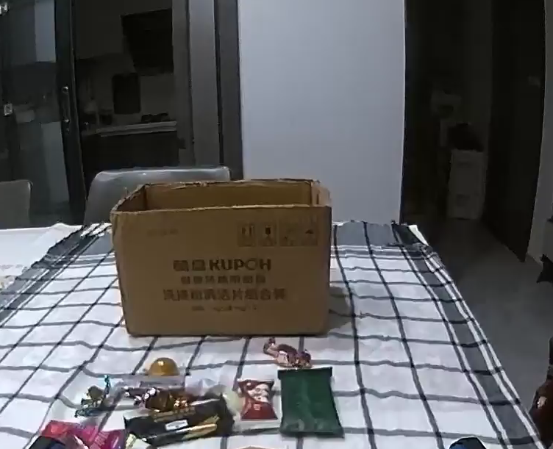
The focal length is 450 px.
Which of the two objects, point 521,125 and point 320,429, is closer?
point 320,429

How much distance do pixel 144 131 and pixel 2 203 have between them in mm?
2736

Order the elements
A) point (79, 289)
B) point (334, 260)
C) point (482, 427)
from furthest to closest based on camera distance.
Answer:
1. point (334, 260)
2. point (79, 289)
3. point (482, 427)

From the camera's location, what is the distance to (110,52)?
365.7cm

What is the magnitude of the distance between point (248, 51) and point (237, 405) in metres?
1.44

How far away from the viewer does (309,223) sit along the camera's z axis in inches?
18.05

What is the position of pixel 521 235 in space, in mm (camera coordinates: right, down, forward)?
(1693, 15, 2821)

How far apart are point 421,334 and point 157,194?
37.8 centimetres

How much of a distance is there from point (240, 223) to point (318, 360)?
161mm

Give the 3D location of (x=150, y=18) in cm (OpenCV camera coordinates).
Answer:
(-105.5, -183.5, 357.2)

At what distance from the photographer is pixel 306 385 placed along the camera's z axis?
397 millimetres

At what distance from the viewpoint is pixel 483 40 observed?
130.82 inches

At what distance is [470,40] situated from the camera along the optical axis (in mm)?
3401

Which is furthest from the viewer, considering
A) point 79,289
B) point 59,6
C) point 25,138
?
point 25,138

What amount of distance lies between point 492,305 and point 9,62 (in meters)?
2.61

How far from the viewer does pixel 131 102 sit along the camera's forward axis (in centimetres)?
390.0

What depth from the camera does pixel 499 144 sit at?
322.3 centimetres

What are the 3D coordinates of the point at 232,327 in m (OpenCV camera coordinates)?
(-0.049, 0.114, 0.494)

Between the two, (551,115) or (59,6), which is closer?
(59,6)

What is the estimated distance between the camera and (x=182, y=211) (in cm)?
45.3

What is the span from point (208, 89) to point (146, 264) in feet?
4.63

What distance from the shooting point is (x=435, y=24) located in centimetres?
350.2

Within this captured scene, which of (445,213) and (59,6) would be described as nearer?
(59,6)
